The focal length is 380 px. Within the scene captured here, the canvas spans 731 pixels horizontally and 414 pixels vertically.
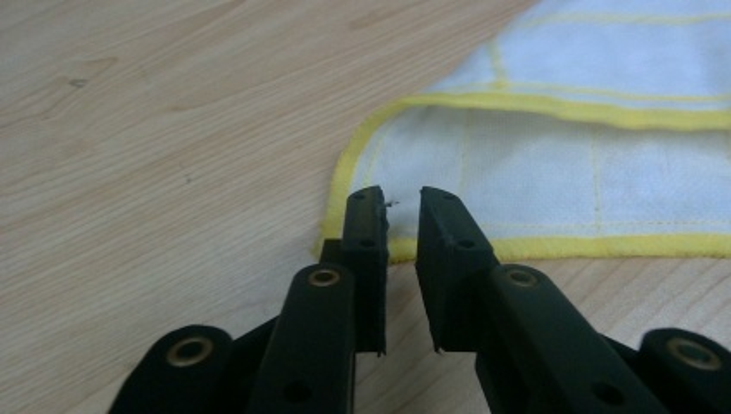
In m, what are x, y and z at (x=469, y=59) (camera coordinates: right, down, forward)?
(0.045, -0.064, 0.161)

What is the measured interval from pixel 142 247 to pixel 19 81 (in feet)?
0.424

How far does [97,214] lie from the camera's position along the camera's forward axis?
0.491ft

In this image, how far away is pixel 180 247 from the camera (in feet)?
0.458

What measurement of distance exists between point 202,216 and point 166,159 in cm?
3.4

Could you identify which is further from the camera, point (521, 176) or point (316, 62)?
point (316, 62)

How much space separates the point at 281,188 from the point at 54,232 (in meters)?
0.094

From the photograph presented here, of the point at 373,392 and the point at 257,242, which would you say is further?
the point at 257,242

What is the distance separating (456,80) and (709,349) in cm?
11.8

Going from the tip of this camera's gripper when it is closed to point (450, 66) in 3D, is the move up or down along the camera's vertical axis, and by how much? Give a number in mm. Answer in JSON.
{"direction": "up", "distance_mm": 63}

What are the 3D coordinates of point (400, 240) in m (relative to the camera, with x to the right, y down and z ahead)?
(0.011, 0.010, 0.116)

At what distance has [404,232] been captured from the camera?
4.62 inches

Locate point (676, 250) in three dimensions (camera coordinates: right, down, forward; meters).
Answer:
(0.100, 0.014, 0.120)

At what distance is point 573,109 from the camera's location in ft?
0.425

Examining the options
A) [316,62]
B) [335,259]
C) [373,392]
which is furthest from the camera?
[316,62]

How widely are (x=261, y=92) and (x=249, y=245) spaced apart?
0.238ft

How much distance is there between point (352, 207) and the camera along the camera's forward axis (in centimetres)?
9.5

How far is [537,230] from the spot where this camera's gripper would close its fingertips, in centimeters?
4.2

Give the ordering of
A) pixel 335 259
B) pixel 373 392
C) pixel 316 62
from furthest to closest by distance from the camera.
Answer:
pixel 316 62 > pixel 373 392 > pixel 335 259

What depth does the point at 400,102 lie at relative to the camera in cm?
14.2

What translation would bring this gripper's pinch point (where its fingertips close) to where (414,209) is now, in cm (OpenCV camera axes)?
(0.6, -0.1, 1.0)

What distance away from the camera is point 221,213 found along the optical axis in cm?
14.4

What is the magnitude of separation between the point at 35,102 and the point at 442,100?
0.195m

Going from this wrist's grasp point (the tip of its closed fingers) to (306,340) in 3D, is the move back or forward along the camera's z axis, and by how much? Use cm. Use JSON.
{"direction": "back", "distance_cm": 5.5}

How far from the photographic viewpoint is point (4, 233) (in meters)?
0.150

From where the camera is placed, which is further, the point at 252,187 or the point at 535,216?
the point at 252,187

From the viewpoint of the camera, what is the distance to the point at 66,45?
0.646ft
